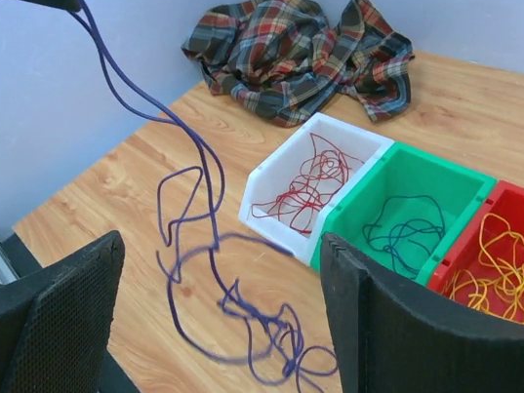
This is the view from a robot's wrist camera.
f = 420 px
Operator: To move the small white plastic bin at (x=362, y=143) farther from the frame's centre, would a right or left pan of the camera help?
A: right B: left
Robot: B
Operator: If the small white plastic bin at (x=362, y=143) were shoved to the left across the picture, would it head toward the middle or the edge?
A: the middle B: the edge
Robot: A
